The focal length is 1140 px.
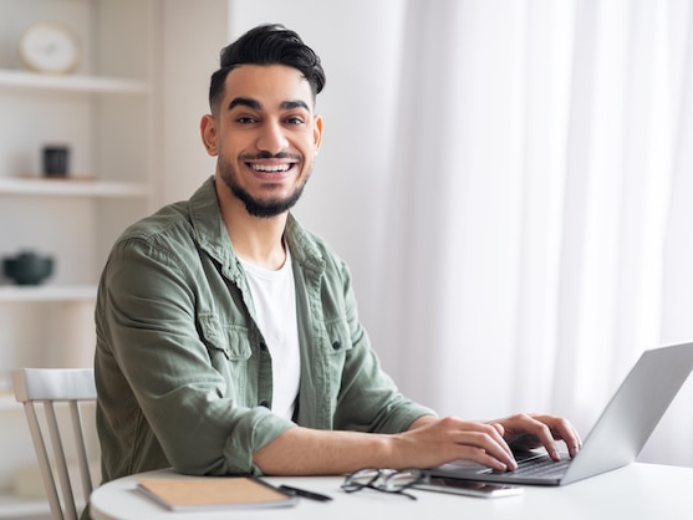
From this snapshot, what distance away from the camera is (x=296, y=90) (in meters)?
2.15

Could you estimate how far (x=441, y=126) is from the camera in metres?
3.42

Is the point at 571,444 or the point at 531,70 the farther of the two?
the point at 531,70

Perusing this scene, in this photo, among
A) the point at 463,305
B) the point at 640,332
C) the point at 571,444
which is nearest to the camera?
the point at 571,444

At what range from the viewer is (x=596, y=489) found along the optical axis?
166 centimetres

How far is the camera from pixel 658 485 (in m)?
1.72

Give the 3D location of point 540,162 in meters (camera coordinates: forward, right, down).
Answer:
(3.11, 0.53, -0.27)

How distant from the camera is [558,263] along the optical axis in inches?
121

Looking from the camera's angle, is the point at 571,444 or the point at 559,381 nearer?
the point at 571,444

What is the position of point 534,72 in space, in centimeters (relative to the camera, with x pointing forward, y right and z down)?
(314, 52, -51)

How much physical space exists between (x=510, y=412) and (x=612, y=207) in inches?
26.7

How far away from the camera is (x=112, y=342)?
1.93 meters

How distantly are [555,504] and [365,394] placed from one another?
29.6 inches

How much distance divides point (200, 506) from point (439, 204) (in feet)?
6.84

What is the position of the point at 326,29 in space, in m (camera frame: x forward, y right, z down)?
(3.64, -0.06, -0.74)

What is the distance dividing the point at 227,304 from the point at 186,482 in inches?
18.4

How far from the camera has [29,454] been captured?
4014 mm

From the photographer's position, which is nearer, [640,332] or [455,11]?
[640,332]

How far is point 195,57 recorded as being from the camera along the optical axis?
3.81 m

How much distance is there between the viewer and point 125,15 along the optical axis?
159 inches

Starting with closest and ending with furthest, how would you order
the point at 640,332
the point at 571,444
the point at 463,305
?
the point at 571,444
the point at 640,332
the point at 463,305

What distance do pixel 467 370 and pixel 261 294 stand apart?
134cm

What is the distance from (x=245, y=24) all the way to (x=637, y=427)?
2167 millimetres
